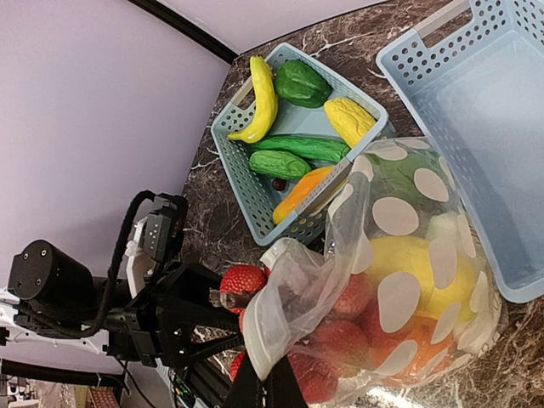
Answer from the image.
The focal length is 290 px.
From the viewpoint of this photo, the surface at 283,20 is 60 cm away.
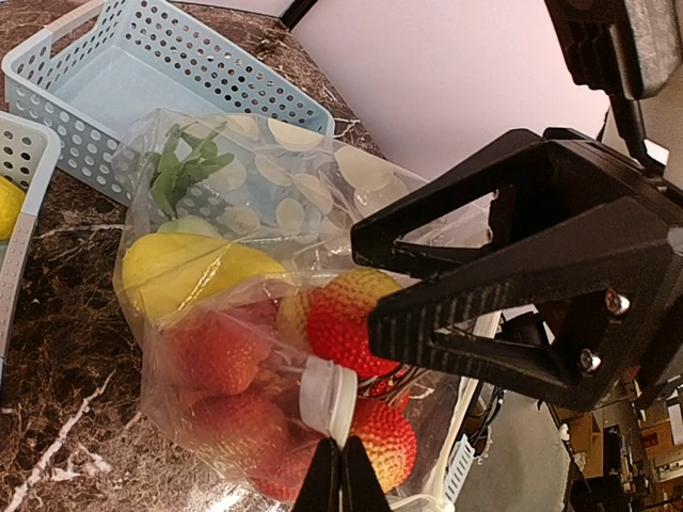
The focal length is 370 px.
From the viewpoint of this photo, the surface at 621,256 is 6 cm away.
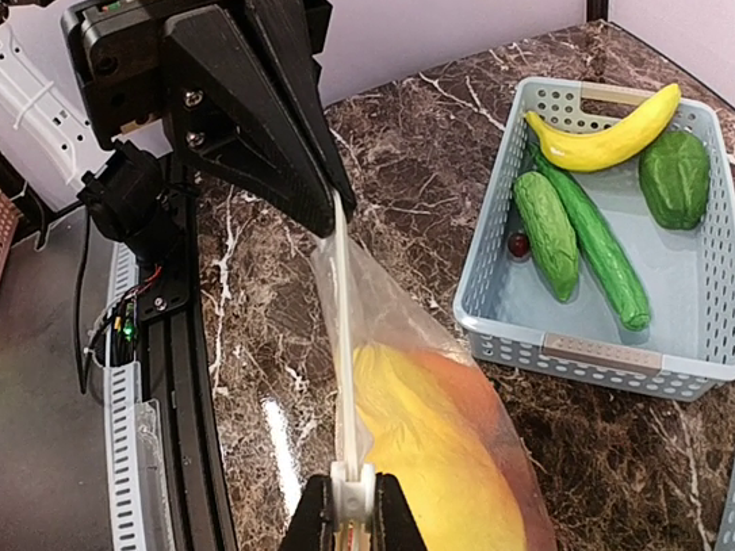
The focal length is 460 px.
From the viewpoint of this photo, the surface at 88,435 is 40 cm away.
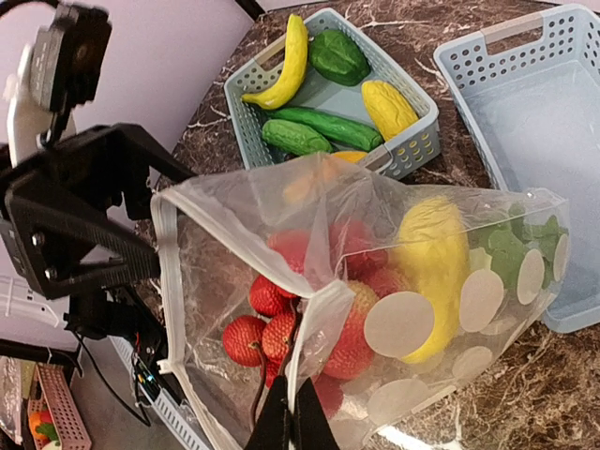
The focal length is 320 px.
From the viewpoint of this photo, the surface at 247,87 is 49 cm away.
